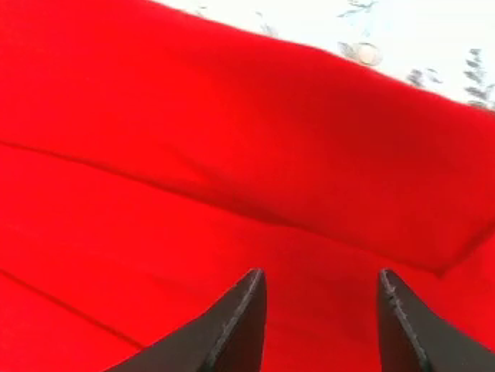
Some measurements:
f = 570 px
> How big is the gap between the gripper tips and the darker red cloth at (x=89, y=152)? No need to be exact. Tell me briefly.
The darker red cloth at (x=89, y=152) lies roughly 103 millimeters from the fingertips.
